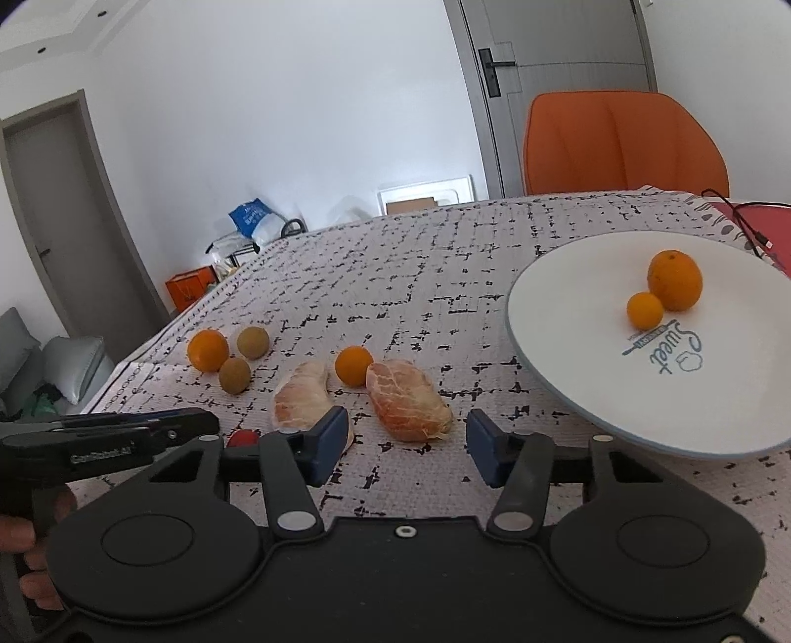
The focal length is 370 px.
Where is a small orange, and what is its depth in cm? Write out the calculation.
Pixel: (352, 362)
Edge pixels: (345, 384), (359, 346)
Apparent span = sqrt((359 - 345)**2 + (384 - 346)**2) = 40 px
True span ~ 2.5 cm
Distance = focal length * true span / apparent span = 370 * 2.5 / 40 = 23.1 cm
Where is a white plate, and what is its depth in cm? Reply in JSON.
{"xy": [704, 389], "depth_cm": 14.6}
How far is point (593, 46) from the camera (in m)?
1.087
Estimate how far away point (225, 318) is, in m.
0.372
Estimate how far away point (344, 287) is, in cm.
34.9
